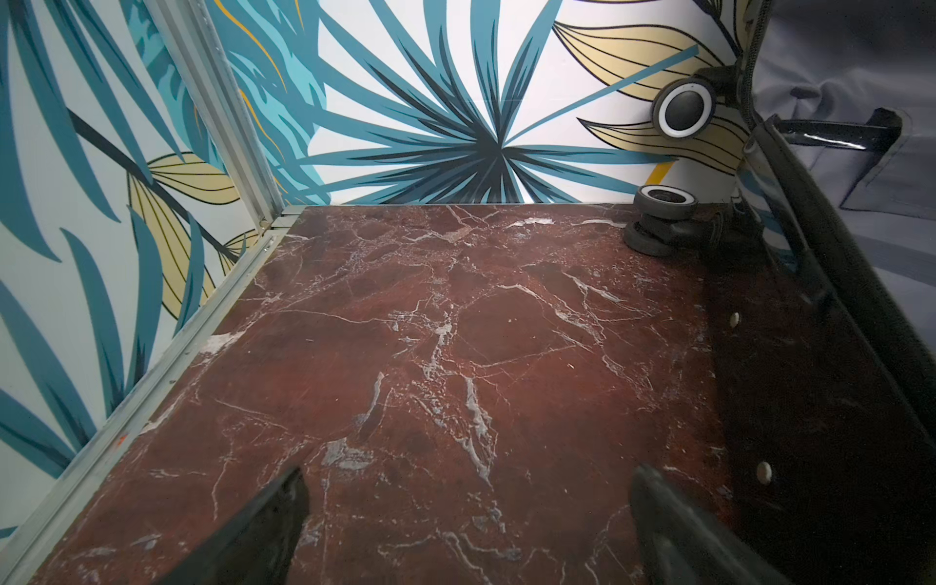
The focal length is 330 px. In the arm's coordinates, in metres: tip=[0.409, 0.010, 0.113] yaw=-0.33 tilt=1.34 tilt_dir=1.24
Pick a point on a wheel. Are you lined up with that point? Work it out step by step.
Wheel: at (684, 102)
Spot straight below the gripper: (466, 570)
Offset right in the picture ≈ 0.222 m
Offset up in the picture ≈ 0.330 m
Picture right, in the arm's axes = (cos(yaw), sin(yaw)) = (cos(-0.33), sin(-0.33)) = (0.946, -0.324)
Picture up, in the arm's axes = (-sin(yaw), cos(yaw)) = (0.324, 0.946)
Move = offset right × picture right + offset up × picture up = 0.222 × (0.946, -0.324) + 0.330 × (0.324, 0.946) = (0.317, 0.240) m
Target = tip + move = (0.409, 0.010) + (0.317, 0.240) = (0.726, 0.250) m
Length of the move = √(0.317² + 0.240²) = 0.398 m
Lined up (within 0.02 m)? 0.398 ≥ 0.02, so no
